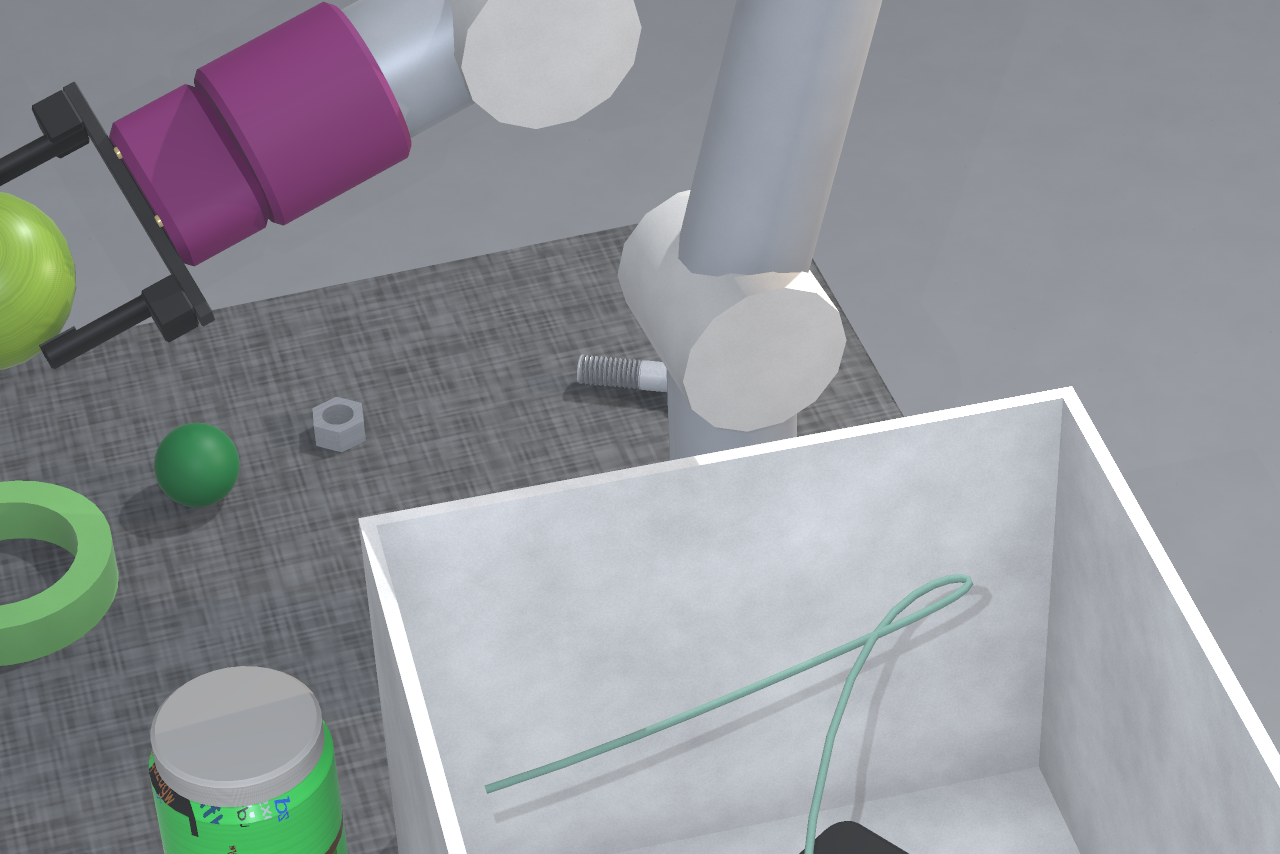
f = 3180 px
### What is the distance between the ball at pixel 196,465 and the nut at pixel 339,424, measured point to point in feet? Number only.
0.3

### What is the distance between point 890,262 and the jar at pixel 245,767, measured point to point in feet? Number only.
5.3

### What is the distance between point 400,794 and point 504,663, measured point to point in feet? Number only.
0.2

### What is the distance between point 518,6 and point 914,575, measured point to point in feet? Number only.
1.0

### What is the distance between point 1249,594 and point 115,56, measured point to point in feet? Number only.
4.2

